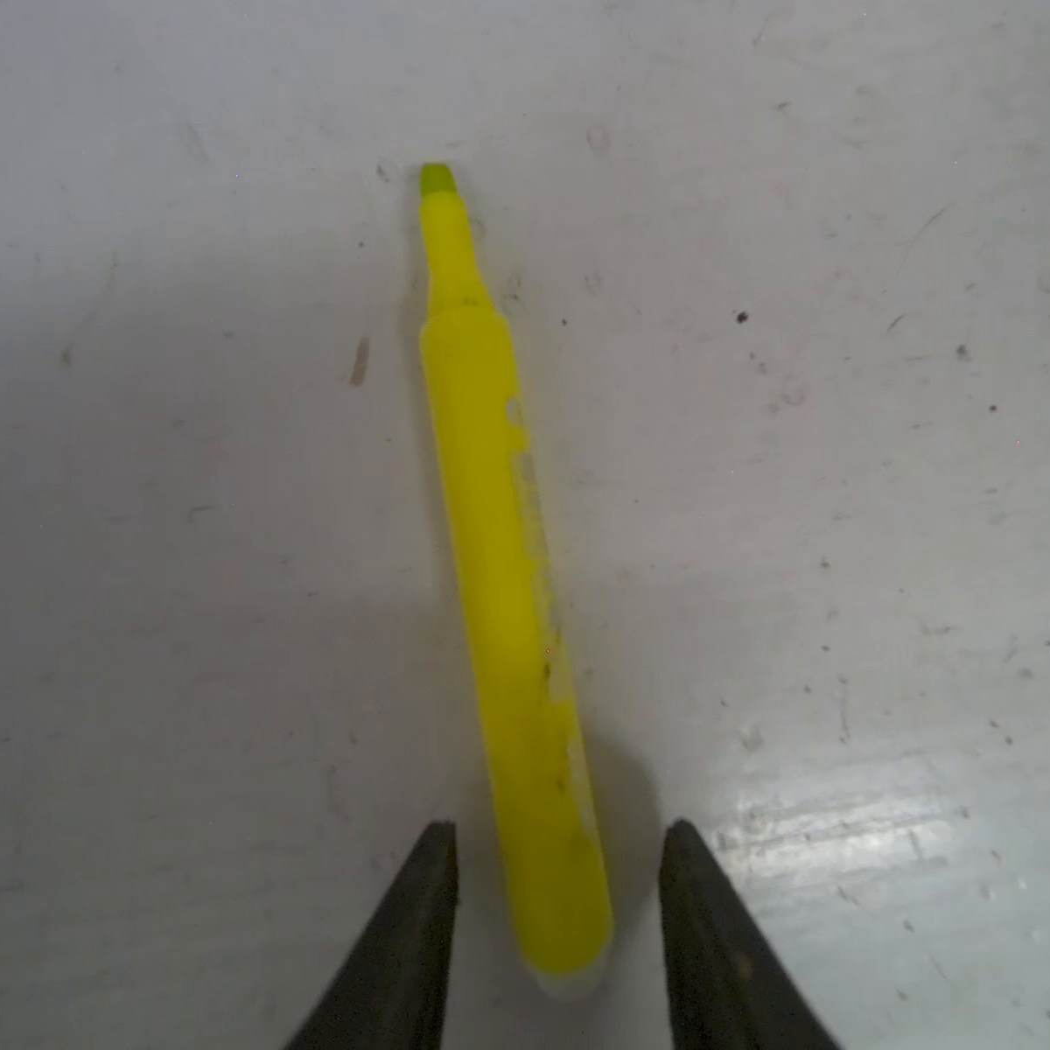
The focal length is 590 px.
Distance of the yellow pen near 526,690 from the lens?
Approximately 89 mm
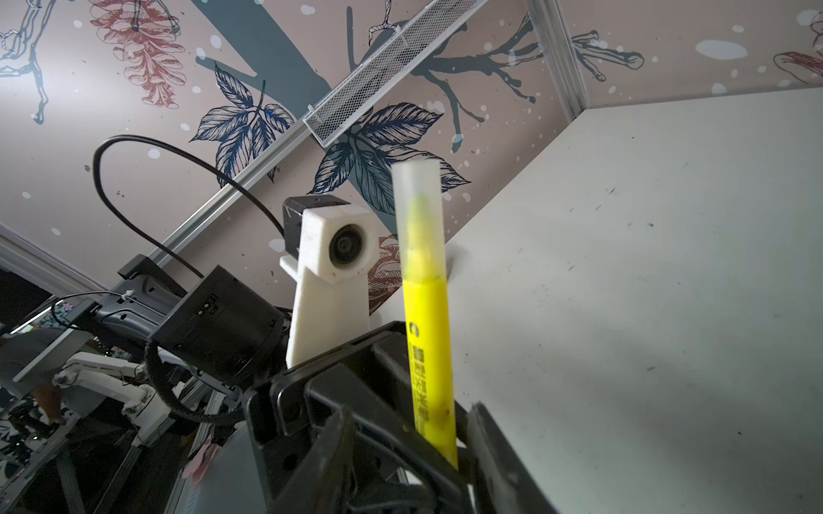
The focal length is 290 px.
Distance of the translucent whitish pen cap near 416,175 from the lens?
Approximately 84 mm
